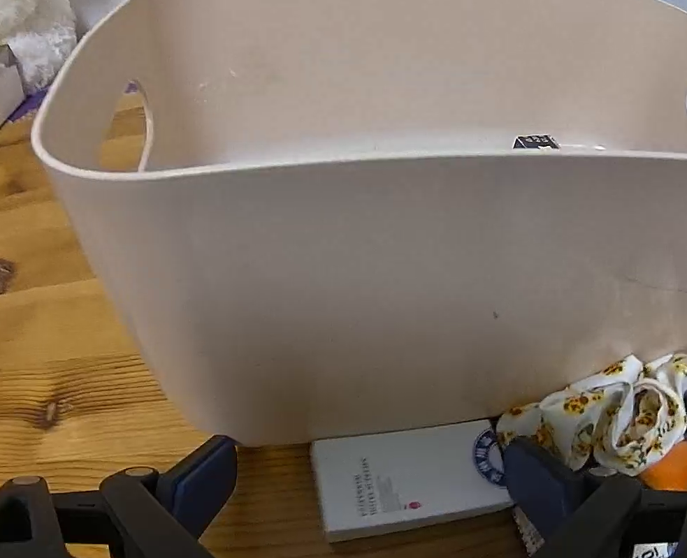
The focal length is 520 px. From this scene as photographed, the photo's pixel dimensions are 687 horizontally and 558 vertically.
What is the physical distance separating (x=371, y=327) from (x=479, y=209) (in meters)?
0.04

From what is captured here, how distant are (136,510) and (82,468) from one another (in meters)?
0.10

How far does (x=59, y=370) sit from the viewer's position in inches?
7.65

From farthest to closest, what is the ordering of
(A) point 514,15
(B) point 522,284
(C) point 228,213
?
1. (A) point 514,15
2. (B) point 522,284
3. (C) point 228,213

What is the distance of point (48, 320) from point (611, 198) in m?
0.23

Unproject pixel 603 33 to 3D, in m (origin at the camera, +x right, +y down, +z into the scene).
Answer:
(0.154, -0.153, 0.262)

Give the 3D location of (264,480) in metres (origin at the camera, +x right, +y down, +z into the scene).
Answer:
(-0.027, 0.066, 0.163)

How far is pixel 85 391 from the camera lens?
7.38 inches

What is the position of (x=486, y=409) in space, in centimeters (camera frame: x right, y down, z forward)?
(4.5, 4.1, 15.7)

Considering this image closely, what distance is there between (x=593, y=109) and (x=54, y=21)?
487 mm

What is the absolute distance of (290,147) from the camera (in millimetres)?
291

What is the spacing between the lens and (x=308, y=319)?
0.11m

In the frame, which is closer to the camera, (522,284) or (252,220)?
(252,220)

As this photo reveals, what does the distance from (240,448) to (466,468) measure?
77 millimetres

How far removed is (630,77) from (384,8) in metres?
0.16

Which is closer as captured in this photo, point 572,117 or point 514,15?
point 514,15

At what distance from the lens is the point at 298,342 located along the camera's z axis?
0.381 ft

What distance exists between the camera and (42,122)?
0.10 m

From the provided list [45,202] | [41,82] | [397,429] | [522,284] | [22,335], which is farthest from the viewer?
[41,82]

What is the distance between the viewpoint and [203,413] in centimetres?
14.3

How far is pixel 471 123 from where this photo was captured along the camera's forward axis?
302 mm

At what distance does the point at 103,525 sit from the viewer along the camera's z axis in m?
0.09

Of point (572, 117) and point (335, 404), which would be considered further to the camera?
point (572, 117)
